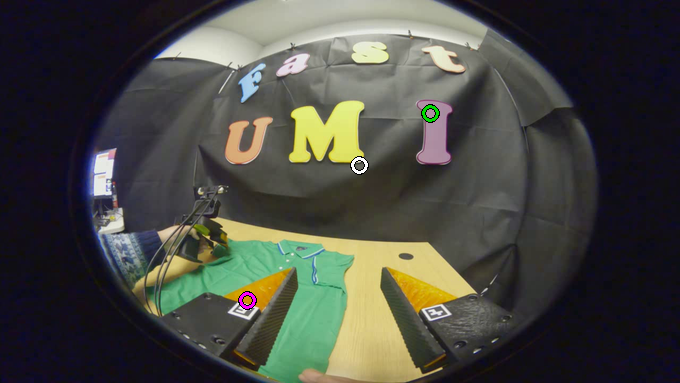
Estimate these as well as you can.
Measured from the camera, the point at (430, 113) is 55.8 cm away.
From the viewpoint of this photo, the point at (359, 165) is 68.2 cm away.
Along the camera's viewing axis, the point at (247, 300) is 7.6 cm out.
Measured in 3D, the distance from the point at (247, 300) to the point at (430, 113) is 79.8 cm.
